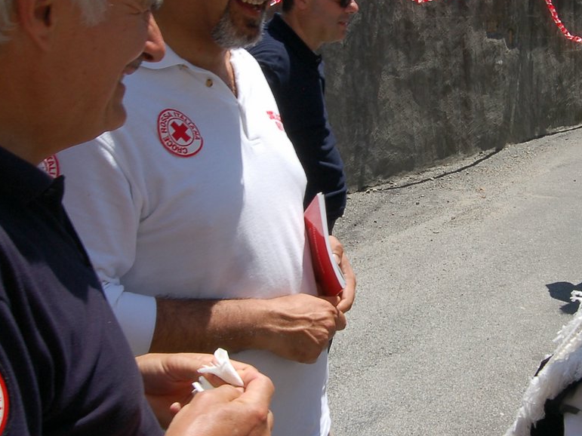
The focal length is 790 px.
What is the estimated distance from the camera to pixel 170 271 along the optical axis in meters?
1.72

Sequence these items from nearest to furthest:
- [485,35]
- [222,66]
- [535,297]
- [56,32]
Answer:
[56,32] < [222,66] < [535,297] < [485,35]

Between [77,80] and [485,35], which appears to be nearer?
[77,80]

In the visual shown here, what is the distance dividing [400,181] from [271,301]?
5890 millimetres

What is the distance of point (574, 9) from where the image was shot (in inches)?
391

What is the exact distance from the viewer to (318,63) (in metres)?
3.33

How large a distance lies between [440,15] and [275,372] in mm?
6405

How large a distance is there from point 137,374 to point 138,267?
1.72 ft

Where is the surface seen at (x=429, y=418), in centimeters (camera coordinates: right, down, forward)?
(66, 94, 375)

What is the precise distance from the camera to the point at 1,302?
97cm

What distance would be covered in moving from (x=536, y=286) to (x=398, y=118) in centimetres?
265

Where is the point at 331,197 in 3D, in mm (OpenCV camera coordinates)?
(161, -83, 3133)

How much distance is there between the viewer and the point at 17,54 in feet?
3.67

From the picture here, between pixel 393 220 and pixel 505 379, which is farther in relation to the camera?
pixel 393 220

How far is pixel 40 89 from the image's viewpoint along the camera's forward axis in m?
1.16

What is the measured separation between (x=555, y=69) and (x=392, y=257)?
16.6 feet

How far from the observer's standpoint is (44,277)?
1.08 metres

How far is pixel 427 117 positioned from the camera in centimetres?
769

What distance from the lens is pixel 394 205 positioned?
22.9 feet

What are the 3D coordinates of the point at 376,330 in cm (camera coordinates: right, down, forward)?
(50, 66, 467)

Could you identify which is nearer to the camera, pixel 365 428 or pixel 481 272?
pixel 365 428

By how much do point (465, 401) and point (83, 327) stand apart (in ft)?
10.0

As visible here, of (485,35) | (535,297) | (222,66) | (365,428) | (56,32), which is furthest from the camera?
(485,35)
